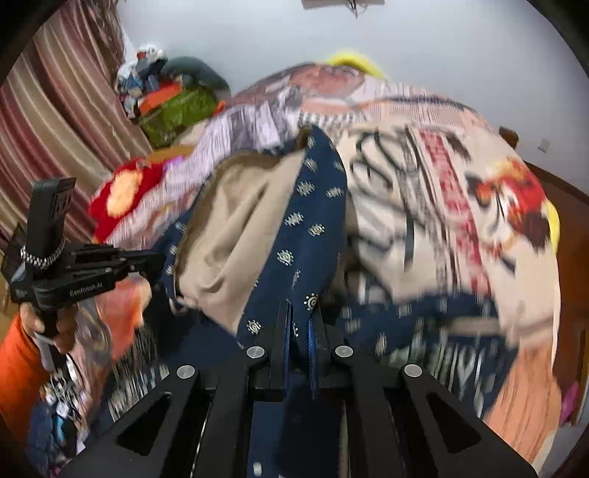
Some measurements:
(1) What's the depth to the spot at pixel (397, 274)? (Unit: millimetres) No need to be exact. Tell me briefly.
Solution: 194 millimetres or so.
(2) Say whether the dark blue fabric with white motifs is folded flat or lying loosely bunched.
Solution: It is lying loosely bunched rather than folded flat.
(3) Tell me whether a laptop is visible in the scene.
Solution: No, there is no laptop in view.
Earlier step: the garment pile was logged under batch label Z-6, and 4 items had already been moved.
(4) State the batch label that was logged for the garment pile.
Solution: The garment pile was logged under batch label Z-6.
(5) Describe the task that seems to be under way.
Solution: Grippers seem to be picking up and handling garments from a pile of clothes, perhaps to sort or fold them.
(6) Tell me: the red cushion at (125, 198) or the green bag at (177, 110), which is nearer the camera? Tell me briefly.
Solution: I'd say the red cushion.
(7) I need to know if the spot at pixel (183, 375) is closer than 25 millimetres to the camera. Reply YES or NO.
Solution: NO
